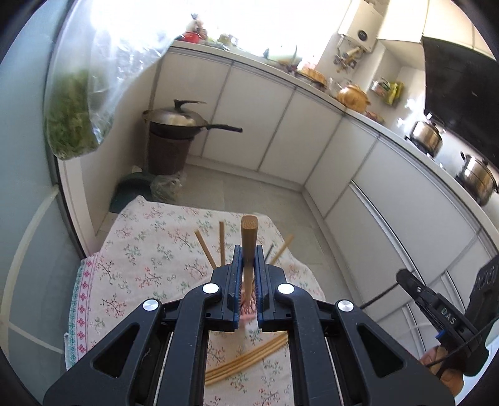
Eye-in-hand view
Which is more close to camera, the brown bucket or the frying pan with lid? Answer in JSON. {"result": "frying pan with lid"}
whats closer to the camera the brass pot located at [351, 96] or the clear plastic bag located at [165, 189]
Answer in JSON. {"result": "clear plastic bag"}
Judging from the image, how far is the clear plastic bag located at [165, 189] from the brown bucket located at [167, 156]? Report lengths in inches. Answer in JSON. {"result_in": 8.3}
